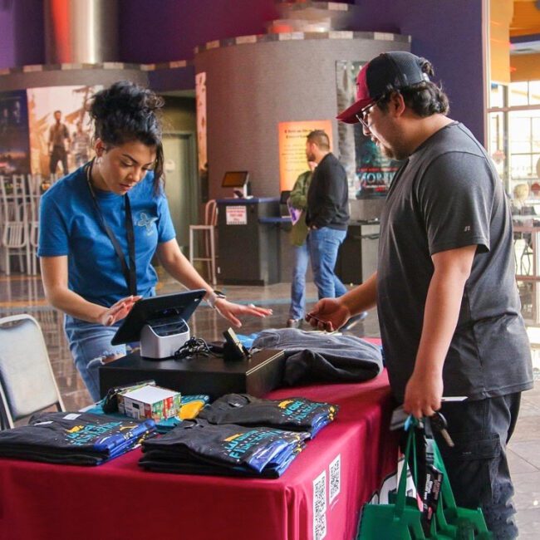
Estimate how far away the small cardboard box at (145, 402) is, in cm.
223.0
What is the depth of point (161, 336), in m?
2.531
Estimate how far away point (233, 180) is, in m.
11.891
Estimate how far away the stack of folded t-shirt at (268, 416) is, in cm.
215.8
